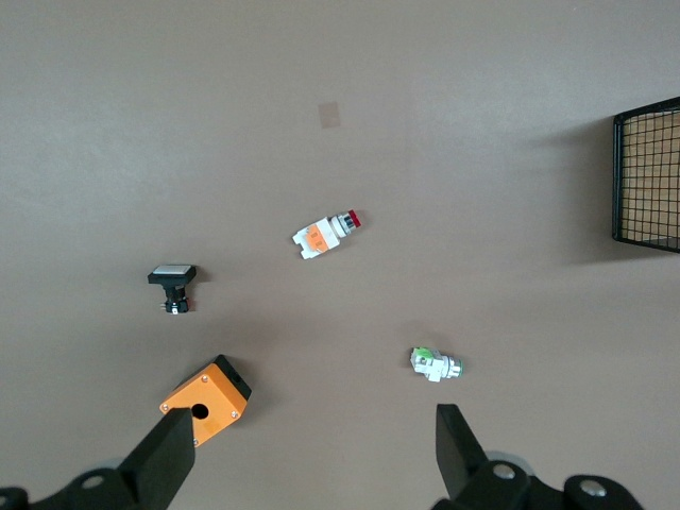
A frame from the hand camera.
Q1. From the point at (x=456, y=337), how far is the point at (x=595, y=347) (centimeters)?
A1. 18.9 cm

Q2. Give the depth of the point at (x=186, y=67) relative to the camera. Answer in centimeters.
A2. 49.1 cm

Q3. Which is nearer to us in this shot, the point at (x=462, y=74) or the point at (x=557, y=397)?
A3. the point at (x=462, y=74)

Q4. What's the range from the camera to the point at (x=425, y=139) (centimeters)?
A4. 50.3 cm

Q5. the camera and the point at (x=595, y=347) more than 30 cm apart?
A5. yes

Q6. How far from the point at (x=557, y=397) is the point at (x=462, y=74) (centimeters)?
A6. 44.5 cm

